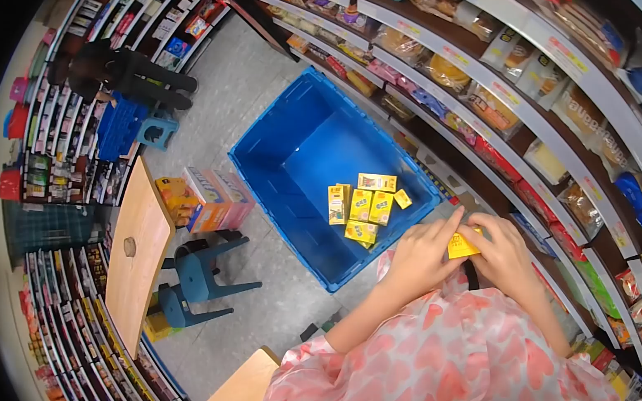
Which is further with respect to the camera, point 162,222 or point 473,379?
point 162,222

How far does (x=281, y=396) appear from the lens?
0.200m

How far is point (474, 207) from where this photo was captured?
116.2 centimetres

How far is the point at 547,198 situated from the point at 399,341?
0.613m

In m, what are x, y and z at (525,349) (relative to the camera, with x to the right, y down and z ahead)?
(0.201, 0.151, 0.159)

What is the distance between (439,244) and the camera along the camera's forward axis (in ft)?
0.963

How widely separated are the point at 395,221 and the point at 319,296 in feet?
3.391

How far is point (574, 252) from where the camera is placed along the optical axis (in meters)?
0.527

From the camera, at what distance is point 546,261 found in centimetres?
89.5

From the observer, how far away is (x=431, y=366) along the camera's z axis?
175 mm

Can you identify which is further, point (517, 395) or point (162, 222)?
point (162, 222)

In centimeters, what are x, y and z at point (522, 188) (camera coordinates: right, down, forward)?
(69.0, -5.7, 67.4)

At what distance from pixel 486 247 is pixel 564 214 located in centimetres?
48.4

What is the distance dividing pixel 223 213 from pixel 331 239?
0.927 metres

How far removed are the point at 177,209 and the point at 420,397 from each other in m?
1.429

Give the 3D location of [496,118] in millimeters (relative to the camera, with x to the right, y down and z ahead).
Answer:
(431, -223, 506)

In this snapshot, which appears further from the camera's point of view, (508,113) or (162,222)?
(162,222)

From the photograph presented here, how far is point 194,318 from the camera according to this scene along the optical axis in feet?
5.343

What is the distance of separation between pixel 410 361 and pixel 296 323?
5.432 ft

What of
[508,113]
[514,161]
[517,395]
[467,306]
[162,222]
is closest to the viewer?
[517,395]

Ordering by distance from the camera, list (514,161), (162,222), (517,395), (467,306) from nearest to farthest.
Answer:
(517,395)
(467,306)
(514,161)
(162,222)

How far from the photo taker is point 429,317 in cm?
22.9

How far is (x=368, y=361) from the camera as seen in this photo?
0.218m
